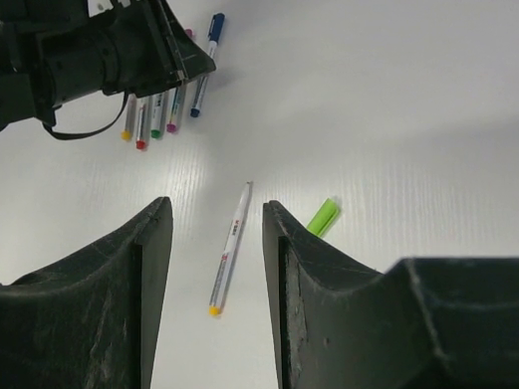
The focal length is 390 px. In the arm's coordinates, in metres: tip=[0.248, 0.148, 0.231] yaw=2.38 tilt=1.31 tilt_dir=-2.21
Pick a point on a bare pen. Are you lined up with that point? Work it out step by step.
Bare pen: pixel (232, 248)
Where the gripper would land if it went straight down: (339, 272)
Gap right in the picture ≈ -0.096 m
Gap up in the picture ≈ 0.027 m
Picture right, in the arm's axes = (cos(yaw), sin(yaw)) = (cos(2.38), sin(2.38)) = (-0.724, 0.690)
Picture up, in the arm's axes = (-sin(yaw), cos(yaw)) = (-0.690, -0.724)
Move = gap right × picture right + gap up × picture up = -0.096 × (-0.724, 0.690) + 0.027 × (-0.690, -0.724) = (0.051, -0.086) m
New position = tip + move = (0.248, 0.148) + (0.051, -0.086) = (0.299, 0.062) m
Length of the move = √(0.051² + (-0.086)²) = 0.100 m
Lined up (within 0.02 m)? 0.100 ≥ 0.02, so no
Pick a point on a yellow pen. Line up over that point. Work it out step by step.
Yellow pen: pixel (126, 129)
Where the gripper would land if it went straight down: (339, 272)
Gap right in the picture ≈ -0.239 m
Gap up in the picture ≈ 0.183 m
Picture right, in the arm's axes = (cos(yaw), sin(yaw)) = (cos(2.38), sin(2.38)) = (-0.724, 0.690)
Picture up, in the arm's axes = (-sin(yaw), cos(yaw)) = (-0.690, -0.724)
Move = gap right × picture right + gap up × picture up = -0.239 × (-0.724, 0.690) + 0.183 × (-0.690, -0.724) = (0.047, -0.297) m
New position = tip + move = (0.248, 0.148) + (0.047, -0.297) = (0.295, -0.149) m
Length of the move = √(0.047² + (-0.297)²) = 0.301 m
Lined up before moving (within 0.02 m)? 0.301 ≥ 0.02, so no
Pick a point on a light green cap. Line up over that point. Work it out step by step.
Light green cap: pixel (324, 217)
Where the gripper would land if it went straight down: (339, 272)
Gap right in the picture ≈ -0.007 m
Gap up in the picture ≈ 0.048 m
Picture right, in the arm's axes = (cos(yaw), sin(yaw)) = (cos(2.38), sin(2.38)) = (-0.724, 0.690)
Picture up, in the arm's axes = (-sin(yaw), cos(yaw)) = (-0.690, -0.724)
Move = gap right × picture right + gap up × picture up = -0.007 × (-0.724, 0.690) + 0.048 × (-0.690, -0.724) = (-0.028, -0.040) m
New position = tip + move = (0.248, 0.148) + (-0.028, -0.040) = (0.220, 0.108) m
Length of the move = √((-0.028)² + (-0.040)²) = 0.049 m
Lined up before moving (within 0.02 m)? 0.049 ≥ 0.02, so no
